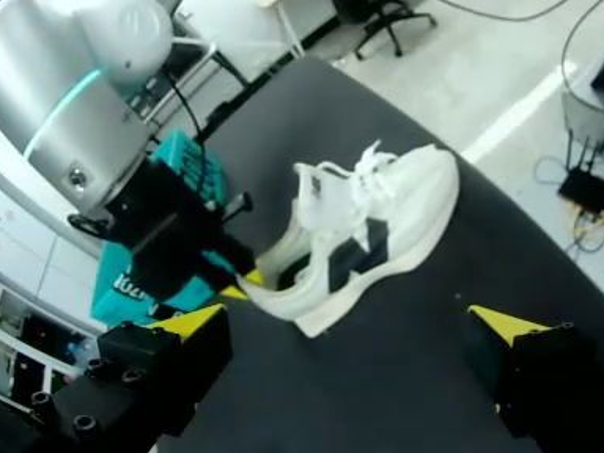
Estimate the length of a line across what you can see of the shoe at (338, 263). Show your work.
Actual size ≈ 24.4 cm
Edges: (305, 333), (391, 156)
Apparent size = √((391 - 305)² + (333 - 156)²) = 197 px
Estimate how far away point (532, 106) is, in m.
1.331
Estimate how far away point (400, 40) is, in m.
2.327
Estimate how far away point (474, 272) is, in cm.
32.9
